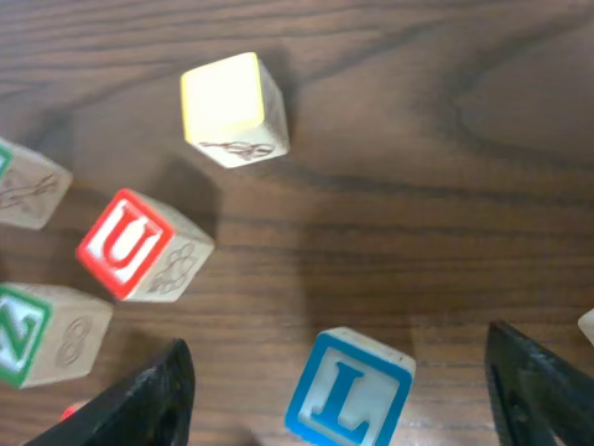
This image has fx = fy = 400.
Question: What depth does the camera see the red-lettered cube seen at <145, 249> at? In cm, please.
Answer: 14.0

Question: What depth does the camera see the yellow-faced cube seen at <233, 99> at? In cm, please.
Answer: 14.5

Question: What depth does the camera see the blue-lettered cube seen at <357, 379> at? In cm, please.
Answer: 11.4

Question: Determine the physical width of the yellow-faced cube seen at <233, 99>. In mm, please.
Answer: 42

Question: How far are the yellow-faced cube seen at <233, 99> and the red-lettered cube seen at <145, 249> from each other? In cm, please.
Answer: 6.2

